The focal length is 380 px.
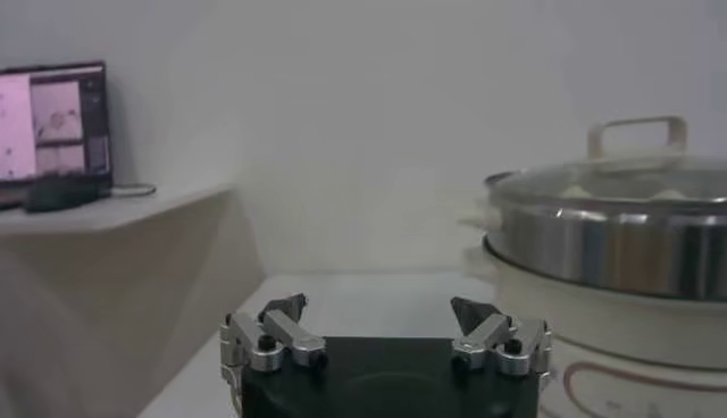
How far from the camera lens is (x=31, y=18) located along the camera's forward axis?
2.547 feet

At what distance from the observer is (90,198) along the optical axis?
22.39 inches

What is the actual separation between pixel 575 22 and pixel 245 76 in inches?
24.81

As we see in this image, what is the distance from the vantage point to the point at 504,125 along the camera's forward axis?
71.7 centimetres

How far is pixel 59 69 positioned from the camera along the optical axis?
0.75 meters

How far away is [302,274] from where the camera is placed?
32.38 inches

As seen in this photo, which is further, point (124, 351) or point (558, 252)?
point (124, 351)

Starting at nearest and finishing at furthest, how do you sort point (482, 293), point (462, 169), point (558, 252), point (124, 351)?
point (558, 252)
point (482, 293)
point (462, 169)
point (124, 351)

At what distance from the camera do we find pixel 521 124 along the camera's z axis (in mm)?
712

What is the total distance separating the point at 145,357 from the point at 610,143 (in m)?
1.12

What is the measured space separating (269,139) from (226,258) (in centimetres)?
28.4

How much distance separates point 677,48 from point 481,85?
33.4 cm

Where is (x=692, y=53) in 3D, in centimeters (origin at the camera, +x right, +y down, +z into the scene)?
(57.2, -28.0, 64.8)

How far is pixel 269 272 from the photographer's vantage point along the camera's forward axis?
0.83 m

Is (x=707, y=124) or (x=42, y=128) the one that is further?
(x=42, y=128)

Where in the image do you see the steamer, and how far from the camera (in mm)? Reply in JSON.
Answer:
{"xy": [619, 245], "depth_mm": 279}

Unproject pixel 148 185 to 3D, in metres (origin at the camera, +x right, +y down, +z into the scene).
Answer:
(-0.431, -0.059, 0.745)

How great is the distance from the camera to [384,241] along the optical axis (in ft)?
2.59
